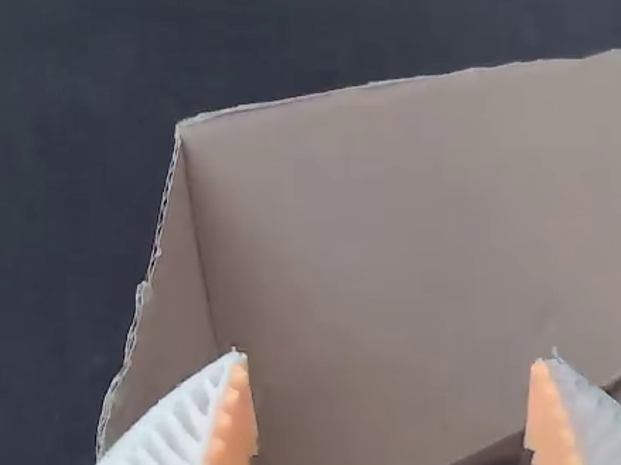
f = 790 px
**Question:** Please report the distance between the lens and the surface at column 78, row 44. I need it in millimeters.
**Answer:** 447 mm

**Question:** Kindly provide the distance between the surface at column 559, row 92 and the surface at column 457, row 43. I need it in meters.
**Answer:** 0.301 m

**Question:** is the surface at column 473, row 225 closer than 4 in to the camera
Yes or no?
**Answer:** no

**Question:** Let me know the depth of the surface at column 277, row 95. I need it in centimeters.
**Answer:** 45.6 cm

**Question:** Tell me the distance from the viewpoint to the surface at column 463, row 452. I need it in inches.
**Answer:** 10.0 in

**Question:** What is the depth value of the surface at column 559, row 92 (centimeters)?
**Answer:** 23.9 cm

